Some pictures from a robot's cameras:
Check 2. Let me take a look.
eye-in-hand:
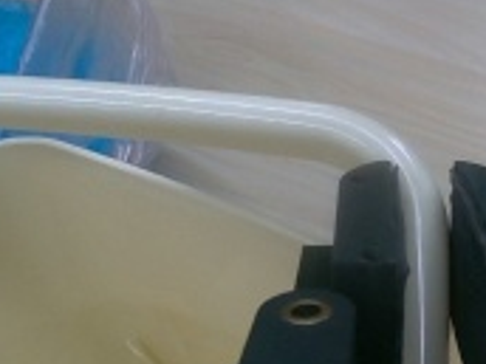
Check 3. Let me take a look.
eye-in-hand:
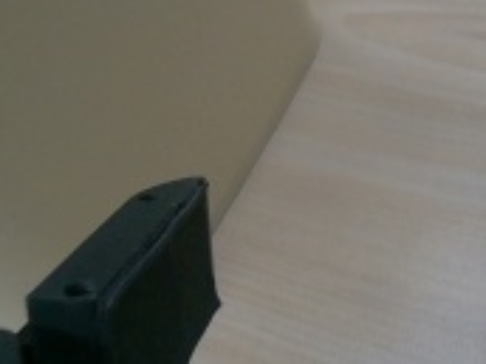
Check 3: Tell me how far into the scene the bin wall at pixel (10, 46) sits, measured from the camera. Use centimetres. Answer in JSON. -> {"value_cm": 12.9}
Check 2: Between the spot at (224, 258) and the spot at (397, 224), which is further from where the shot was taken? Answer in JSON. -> {"value": "spot at (224, 258)"}
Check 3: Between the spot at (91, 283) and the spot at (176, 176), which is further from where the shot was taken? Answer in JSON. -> {"value": "spot at (176, 176)"}
